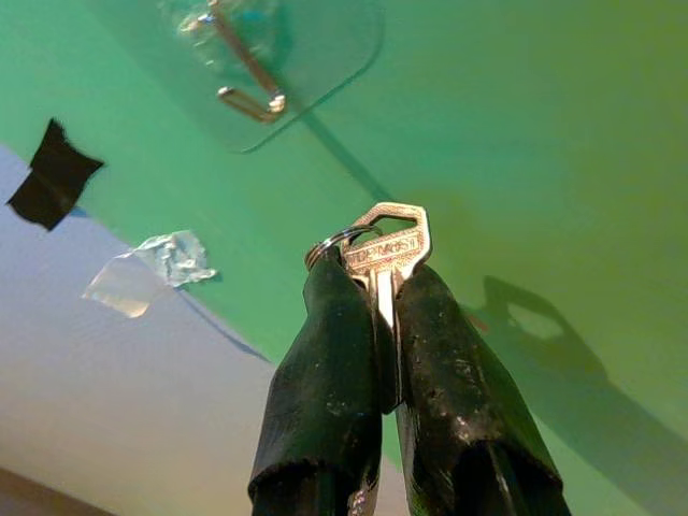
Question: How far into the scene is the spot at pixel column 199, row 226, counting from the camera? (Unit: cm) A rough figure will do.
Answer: 16 cm.

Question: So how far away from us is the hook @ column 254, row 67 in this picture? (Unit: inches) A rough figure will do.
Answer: 4 in.

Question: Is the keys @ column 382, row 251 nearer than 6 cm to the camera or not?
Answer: Nope.

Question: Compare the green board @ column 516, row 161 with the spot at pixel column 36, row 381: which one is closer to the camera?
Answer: The green board @ column 516, row 161.

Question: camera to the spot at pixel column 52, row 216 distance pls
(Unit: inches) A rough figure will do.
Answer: 7 in.

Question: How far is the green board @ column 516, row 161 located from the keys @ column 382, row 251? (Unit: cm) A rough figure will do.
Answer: 4 cm.

